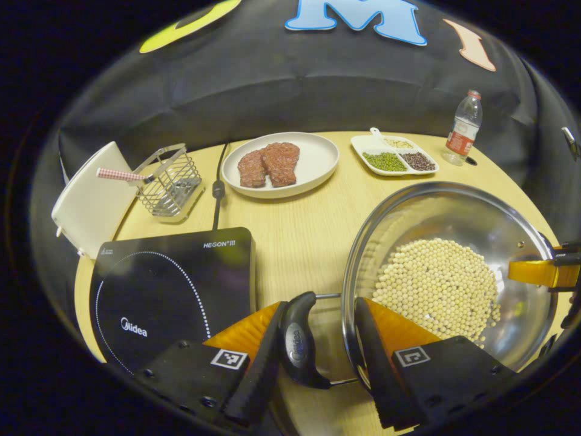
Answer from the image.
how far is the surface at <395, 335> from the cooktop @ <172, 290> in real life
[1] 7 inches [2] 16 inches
1
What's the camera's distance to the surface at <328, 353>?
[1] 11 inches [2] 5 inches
2
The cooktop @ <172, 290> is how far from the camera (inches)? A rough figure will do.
6 inches.
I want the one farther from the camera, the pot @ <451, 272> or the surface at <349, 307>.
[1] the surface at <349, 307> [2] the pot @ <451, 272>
2
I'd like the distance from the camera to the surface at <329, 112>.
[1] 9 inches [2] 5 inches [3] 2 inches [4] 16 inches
4
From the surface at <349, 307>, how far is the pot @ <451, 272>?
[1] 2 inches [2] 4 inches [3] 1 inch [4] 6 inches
4
